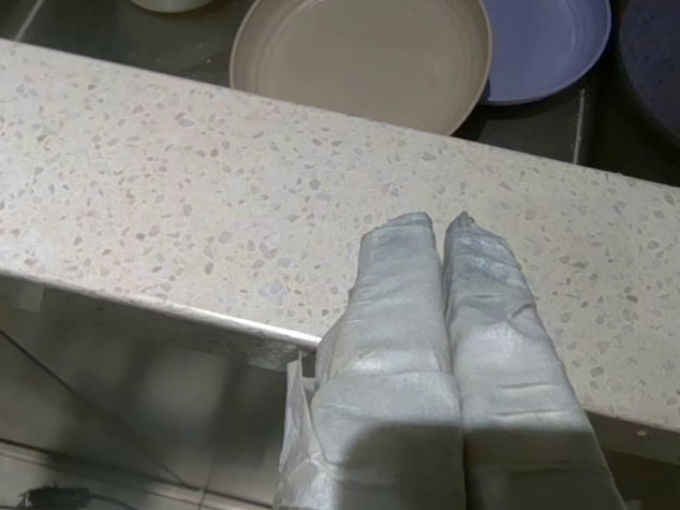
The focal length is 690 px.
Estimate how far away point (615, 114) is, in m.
0.511
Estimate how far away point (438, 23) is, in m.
0.542
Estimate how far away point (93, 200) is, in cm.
26.4
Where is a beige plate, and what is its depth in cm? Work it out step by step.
Pixel: (363, 35)
Opposite edges: (256, 3), (490, 55)
Apparent span = sqrt((490 - 256)**2 + (55 - 3)**2) = 240 px
Real span ~ 19.5 cm
Depth = focal length * real span / apparent span = 690 * 19.5 / 240 = 56.1 cm
